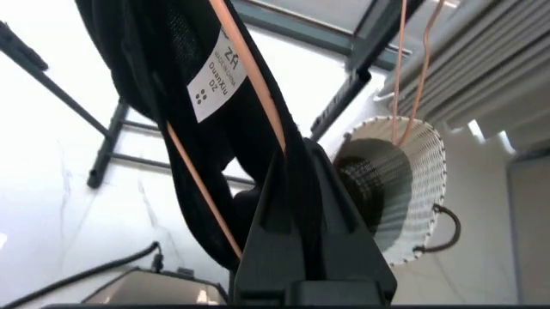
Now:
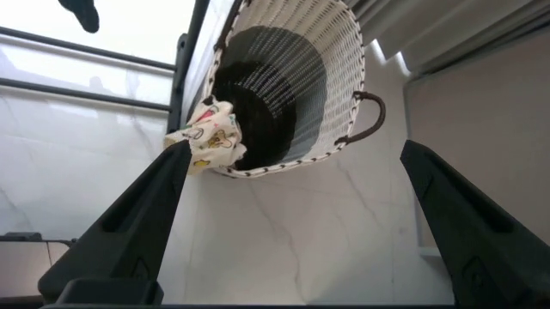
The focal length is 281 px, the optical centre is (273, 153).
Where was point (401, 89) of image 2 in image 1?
[504, 168]
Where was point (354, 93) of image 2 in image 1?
[434, 205]
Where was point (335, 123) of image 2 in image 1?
[416, 226]
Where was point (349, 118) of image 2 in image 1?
[427, 228]
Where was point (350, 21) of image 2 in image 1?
[434, 138]
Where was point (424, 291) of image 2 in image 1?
out of view
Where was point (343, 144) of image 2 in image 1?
[420, 253]
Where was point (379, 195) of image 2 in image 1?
[471, 280]
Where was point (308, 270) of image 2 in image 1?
out of view
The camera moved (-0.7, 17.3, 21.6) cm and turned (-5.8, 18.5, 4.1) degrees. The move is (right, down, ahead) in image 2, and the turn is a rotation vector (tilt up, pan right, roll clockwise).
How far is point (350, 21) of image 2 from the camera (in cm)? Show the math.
Match in image 1: (434, 138)
Lens distortion: small
Without the rotation = (434, 138) rotated by (5.8, -18.5, -4.1) degrees = (328, 105)
Disparity in y = 105 - 21 = 84 px
Pixels from centre = 105 - 153 = -48 px
Depth = (focal length * move down - pixels from centre * move ahead) / disparity = (281 * 17.3 - (-48) * 21.6) / 84 = (4861.3 - (-1036.8)) / 84 = 5898.1 / 84 = 70.2 cm
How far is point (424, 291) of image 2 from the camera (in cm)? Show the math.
Match in image 1: out of view, so can't triangulate
Depth by eye ~ 117.3 cm
